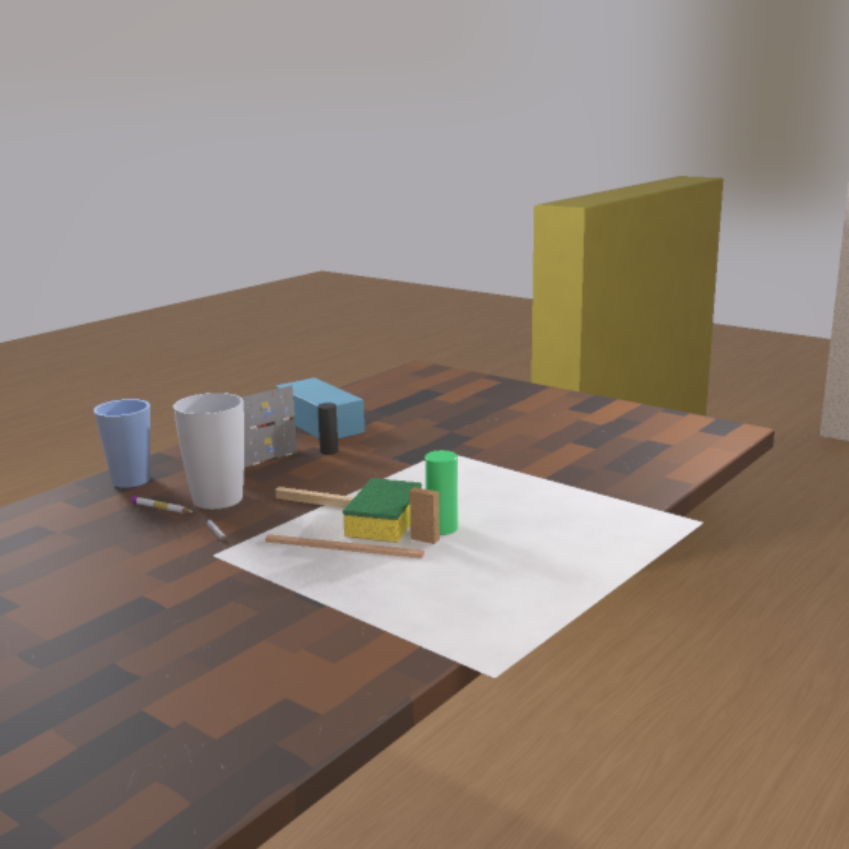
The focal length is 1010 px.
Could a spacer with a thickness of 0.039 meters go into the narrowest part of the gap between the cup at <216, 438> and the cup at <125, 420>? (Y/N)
Y.
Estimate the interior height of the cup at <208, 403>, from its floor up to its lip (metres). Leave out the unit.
0.122
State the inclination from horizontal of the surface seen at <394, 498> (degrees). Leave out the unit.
0
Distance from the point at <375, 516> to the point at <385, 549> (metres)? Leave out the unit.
0.043
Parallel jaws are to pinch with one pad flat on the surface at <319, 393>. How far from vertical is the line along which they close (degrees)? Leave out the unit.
0
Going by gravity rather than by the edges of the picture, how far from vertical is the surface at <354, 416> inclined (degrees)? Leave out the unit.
0
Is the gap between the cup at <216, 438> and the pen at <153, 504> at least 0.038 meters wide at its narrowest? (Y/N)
N.
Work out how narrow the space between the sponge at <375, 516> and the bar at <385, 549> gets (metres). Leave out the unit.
0.020
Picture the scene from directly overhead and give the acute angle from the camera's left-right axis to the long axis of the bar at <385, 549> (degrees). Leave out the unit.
15
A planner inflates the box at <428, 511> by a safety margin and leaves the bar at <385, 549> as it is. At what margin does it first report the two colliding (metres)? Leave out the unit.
0.027
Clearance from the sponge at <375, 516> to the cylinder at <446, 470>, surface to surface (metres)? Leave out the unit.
0.019
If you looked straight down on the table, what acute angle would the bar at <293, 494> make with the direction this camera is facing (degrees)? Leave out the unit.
68
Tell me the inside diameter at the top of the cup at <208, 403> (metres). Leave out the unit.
0.078
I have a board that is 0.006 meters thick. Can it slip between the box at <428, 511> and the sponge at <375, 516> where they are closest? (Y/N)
Y.
